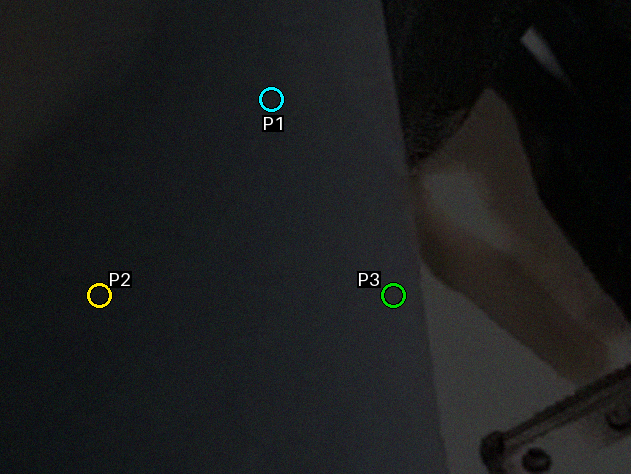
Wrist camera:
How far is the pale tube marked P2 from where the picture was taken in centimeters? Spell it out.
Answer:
five centimetres
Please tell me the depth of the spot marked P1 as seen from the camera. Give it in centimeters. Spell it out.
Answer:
six centimetres
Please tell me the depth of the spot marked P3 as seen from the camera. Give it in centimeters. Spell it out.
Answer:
six centimetres
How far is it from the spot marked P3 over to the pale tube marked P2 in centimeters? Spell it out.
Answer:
two centimetres
